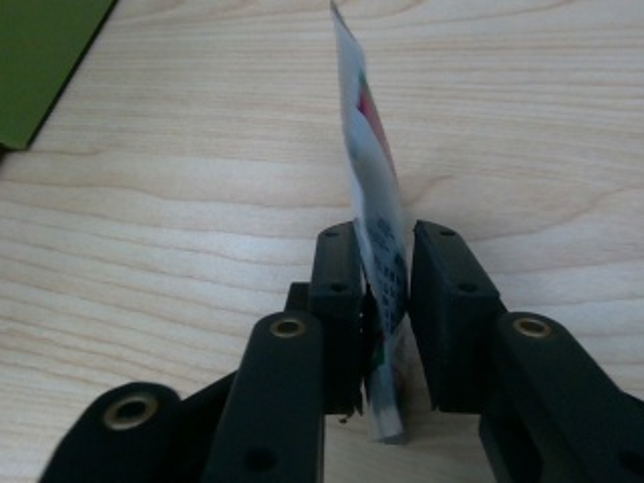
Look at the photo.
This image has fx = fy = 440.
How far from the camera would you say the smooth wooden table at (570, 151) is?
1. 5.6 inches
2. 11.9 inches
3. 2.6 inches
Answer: 1.
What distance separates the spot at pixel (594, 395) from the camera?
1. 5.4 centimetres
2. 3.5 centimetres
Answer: 1.
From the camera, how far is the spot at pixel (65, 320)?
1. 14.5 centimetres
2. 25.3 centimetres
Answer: 1.
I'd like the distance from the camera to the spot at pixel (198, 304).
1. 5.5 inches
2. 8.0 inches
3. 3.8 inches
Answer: 1.
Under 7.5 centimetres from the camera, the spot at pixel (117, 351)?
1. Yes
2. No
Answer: 2.
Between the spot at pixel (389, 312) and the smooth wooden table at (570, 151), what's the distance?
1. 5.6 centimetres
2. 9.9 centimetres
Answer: 2.
